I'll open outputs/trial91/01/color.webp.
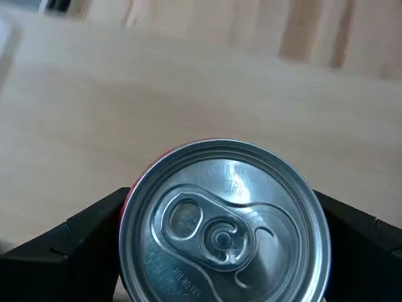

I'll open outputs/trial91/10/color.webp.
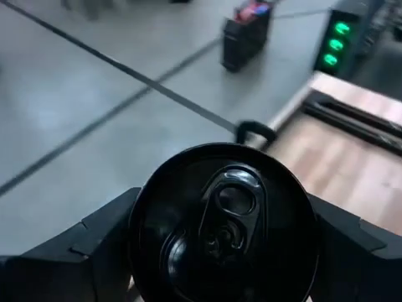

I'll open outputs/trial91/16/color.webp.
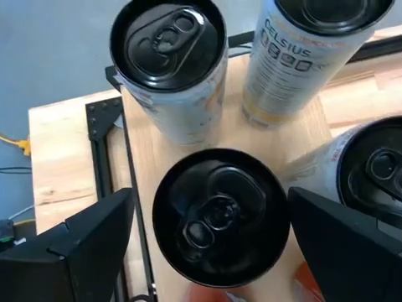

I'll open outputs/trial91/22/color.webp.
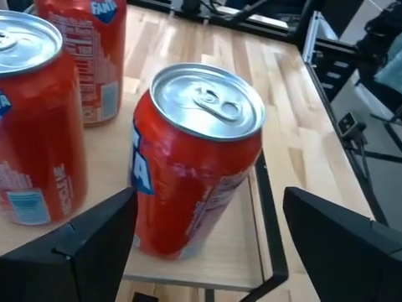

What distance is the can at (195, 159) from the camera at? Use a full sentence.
Seen from the camera, the can at (195, 159) lies at a depth of 11.5 cm.
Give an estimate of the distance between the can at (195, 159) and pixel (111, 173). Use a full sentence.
The can at (195, 159) and pixel (111, 173) sit about 13.5 cm from each other.
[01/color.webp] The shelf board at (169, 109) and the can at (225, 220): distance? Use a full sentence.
The distance from the shelf board at (169, 109) to the can at (225, 220) is 15.4 cm.
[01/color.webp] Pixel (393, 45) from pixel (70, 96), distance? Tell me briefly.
The estimated distance from pixel (70, 96) to pixel (393, 45) is 41.7 cm.
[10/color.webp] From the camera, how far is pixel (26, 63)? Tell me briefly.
The depth of pixel (26, 63) is 245.4 cm.
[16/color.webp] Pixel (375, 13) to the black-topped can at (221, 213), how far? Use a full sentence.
In the real scene, pixel (375, 13) and the black-topped can at (221, 213) are separated by 10.9 cm, point to point.
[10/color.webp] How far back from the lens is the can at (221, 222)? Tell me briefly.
The can at (221, 222) sits 7.6 cm from the camera.
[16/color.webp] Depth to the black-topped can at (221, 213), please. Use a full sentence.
The black-topped can at (221, 213) lies at roughly 10.7 cm from the camera.
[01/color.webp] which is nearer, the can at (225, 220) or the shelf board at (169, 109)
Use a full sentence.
In the comparison between the can at (225, 220) and the shelf board at (169, 109), the closer to the camera is the can.
